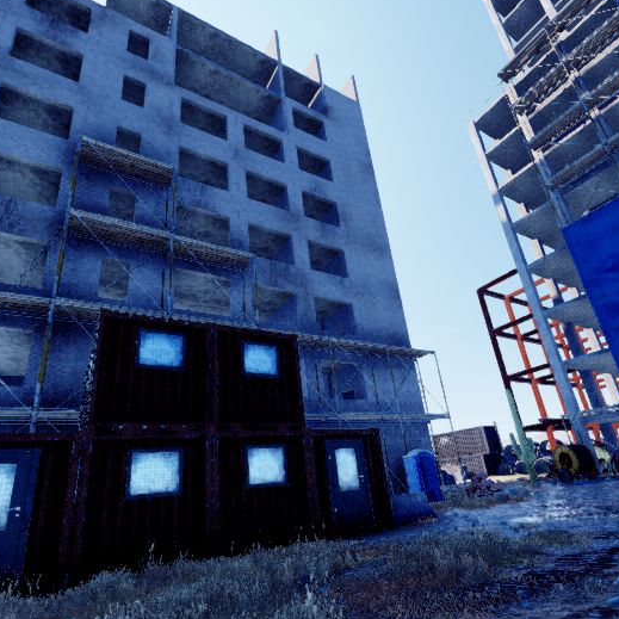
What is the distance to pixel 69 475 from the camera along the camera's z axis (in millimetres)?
6646

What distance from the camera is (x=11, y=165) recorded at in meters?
17.9

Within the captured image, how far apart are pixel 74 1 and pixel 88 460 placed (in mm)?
27081

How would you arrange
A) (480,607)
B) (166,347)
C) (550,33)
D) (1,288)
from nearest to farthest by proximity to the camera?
(480,607) → (166,347) → (1,288) → (550,33)

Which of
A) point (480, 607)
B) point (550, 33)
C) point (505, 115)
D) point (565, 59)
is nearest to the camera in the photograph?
point (480, 607)

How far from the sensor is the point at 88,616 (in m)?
4.26

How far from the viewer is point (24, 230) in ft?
51.8

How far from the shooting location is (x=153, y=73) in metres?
23.5

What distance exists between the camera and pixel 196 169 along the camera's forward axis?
24435 mm

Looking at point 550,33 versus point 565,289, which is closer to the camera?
point 550,33

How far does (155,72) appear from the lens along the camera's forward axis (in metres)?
23.6

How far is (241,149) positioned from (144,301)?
12649 millimetres

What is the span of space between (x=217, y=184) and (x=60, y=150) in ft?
30.7

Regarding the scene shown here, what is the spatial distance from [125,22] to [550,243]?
36.5 metres

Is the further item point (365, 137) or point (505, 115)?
point (505, 115)

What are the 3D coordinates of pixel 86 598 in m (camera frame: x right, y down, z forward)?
(-3.05, 3.95, 4.93)

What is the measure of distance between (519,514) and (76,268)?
717 inches

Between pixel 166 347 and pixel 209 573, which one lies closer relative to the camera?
pixel 209 573

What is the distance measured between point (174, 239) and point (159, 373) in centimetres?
1081

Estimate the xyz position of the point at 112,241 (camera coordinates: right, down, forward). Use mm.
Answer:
(-8855, -2997, 17337)

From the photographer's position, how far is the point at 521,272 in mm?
30584

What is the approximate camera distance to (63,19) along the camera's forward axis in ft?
77.9

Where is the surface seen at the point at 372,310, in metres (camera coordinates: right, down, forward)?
(4.11, 0.16, 24.96)
